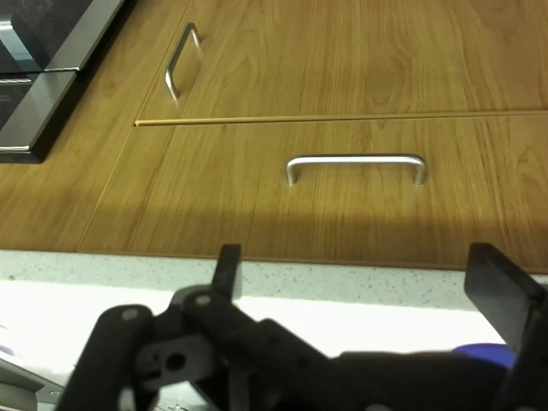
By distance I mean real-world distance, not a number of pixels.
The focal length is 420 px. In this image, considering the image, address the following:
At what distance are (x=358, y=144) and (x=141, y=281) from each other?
0.208 m

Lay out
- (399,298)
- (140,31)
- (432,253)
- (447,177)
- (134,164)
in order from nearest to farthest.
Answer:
(399,298) < (432,253) < (447,177) < (134,164) < (140,31)

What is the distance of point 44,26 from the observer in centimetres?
55.3

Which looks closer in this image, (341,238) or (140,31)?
(341,238)

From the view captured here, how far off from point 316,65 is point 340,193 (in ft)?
0.586

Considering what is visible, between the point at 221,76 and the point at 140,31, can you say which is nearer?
the point at 221,76

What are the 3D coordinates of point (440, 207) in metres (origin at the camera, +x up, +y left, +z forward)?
(-0.002, -0.123, 0.311)

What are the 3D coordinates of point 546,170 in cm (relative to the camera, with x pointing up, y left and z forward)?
(2.7, -20.6, 32.0)

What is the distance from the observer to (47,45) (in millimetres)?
517

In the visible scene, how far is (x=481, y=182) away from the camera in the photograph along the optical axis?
32.0 centimetres

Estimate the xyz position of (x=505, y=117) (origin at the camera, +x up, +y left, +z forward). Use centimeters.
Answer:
(7.5, -19.7, 36.0)

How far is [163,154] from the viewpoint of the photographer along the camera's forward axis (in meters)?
0.389

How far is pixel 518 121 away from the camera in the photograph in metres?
0.354

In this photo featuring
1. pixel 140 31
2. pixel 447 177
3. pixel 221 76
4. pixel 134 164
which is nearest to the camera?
pixel 447 177

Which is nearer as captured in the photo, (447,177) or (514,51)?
(447,177)

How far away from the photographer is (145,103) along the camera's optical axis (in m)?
0.446

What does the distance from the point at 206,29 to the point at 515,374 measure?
0.527 meters

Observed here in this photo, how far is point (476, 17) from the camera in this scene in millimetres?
465

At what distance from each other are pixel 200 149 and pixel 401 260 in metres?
0.204

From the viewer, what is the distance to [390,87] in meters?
0.405

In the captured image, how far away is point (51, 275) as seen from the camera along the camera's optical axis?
0.312m

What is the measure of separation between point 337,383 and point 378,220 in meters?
0.244

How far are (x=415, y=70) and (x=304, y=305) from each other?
0.908 feet
